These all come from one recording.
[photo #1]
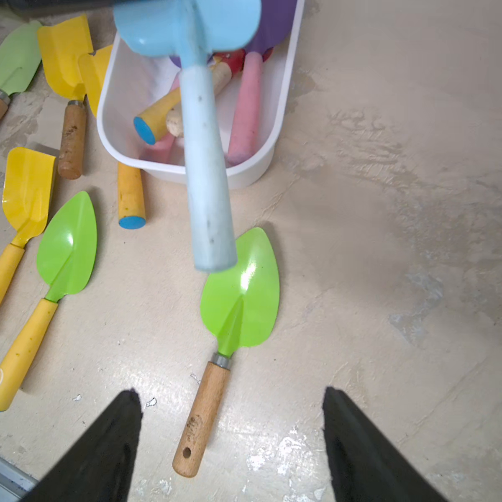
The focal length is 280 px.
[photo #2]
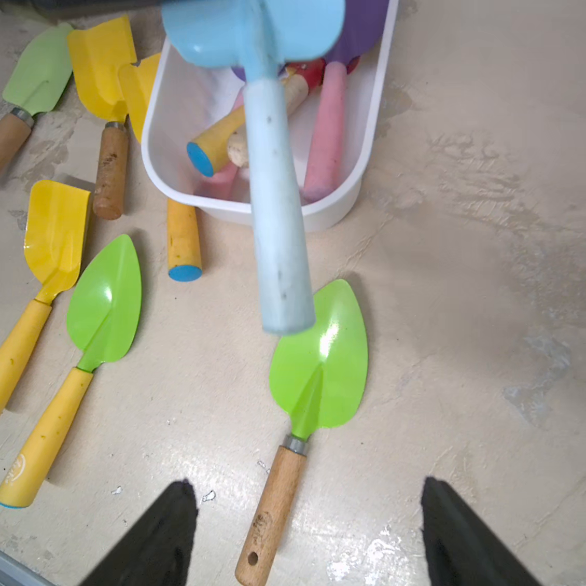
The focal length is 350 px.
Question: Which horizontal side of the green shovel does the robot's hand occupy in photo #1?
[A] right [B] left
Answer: [A]

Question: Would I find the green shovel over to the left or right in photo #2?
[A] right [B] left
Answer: [B]

